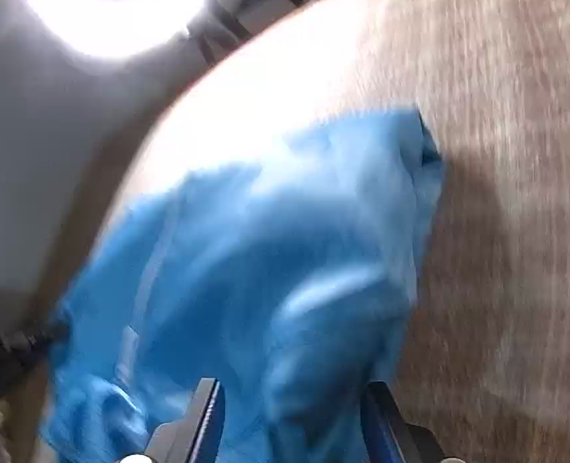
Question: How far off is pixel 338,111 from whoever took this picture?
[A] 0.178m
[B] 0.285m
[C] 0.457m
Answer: B

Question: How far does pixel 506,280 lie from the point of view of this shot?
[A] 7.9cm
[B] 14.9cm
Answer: B

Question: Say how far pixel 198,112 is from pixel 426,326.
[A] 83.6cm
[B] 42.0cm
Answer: B

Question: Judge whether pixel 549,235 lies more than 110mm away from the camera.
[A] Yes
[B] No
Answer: A

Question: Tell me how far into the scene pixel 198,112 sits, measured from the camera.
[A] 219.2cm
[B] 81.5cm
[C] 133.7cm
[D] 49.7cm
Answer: D

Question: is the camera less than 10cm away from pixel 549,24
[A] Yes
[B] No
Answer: B

